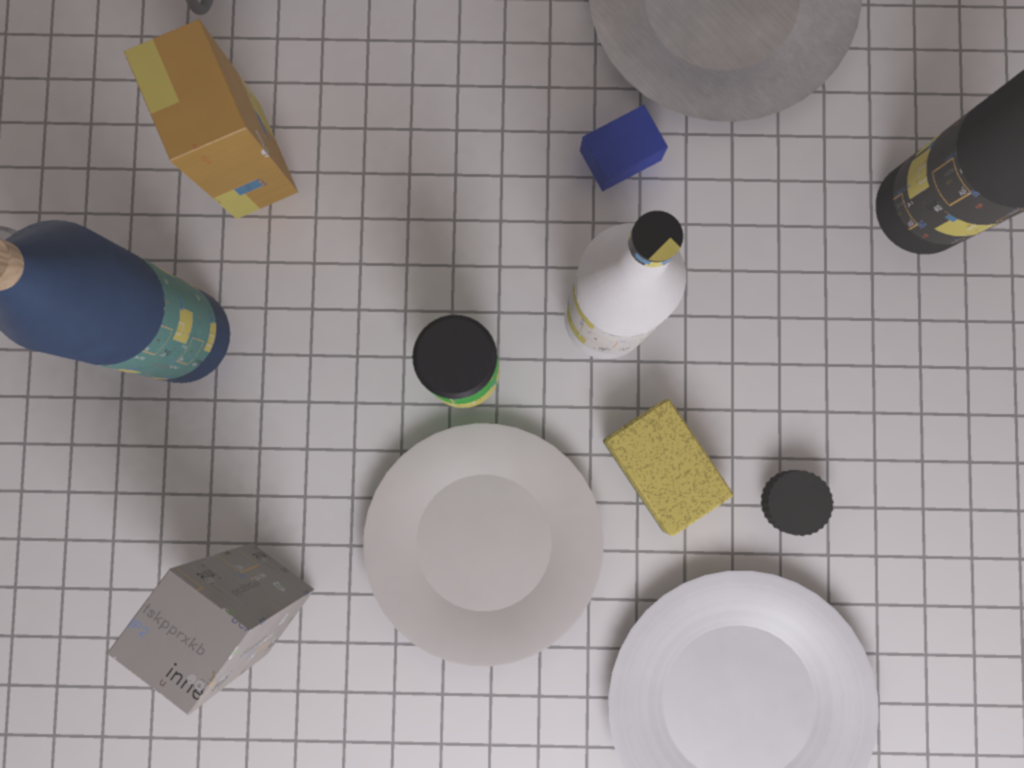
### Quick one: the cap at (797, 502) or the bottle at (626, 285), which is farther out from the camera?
The cap

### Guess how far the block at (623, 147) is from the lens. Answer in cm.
Approx. 80.2 centimetres

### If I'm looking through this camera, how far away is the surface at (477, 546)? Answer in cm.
Approx. 80.7 centimetres

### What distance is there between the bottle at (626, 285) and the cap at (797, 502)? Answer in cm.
Approx. 30.7 centimetres

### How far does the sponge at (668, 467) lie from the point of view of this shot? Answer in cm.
Approx. 77.6 centimetres

